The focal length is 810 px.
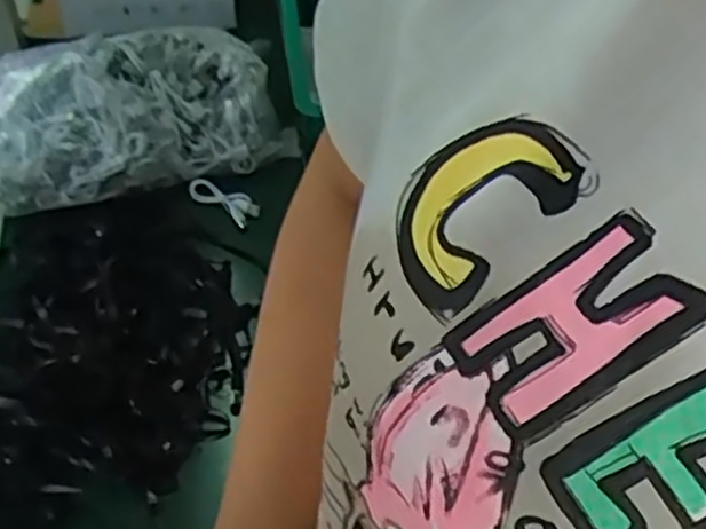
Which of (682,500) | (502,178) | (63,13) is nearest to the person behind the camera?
(682,500)

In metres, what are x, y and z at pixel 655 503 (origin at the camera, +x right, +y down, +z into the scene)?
(0.067, 0.053, 0.181)

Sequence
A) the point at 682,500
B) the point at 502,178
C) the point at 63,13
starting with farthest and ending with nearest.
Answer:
1. the point at 63,13
2. the point at 502,178
3. the point at 682,500

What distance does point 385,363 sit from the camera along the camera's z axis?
0.220 metres

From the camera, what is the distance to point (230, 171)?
2.639ft

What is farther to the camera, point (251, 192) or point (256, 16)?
point (256, 16)

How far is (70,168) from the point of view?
752mm

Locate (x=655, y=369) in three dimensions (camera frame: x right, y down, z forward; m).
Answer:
(0.068, 0.024, 0.186)

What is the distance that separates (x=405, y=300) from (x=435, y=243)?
17 mm

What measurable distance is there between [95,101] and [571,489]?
0.666 m

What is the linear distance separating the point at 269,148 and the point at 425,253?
2.045 feet

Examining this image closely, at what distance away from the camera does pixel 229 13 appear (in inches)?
37.27

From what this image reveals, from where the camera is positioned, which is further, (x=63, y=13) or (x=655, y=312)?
(x=63, y=13)

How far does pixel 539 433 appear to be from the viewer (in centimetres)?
19.4

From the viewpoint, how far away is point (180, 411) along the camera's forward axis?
0.642m

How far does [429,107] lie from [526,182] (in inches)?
1.70

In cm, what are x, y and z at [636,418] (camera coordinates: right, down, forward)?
(6.4, 3.5, 18.7)

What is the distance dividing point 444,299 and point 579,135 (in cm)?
5.0

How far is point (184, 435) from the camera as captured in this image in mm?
632

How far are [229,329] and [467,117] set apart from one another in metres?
0.521

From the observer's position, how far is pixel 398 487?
0.222 meters

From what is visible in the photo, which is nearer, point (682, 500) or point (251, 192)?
point (682, 500)

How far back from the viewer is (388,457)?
22.3 cm
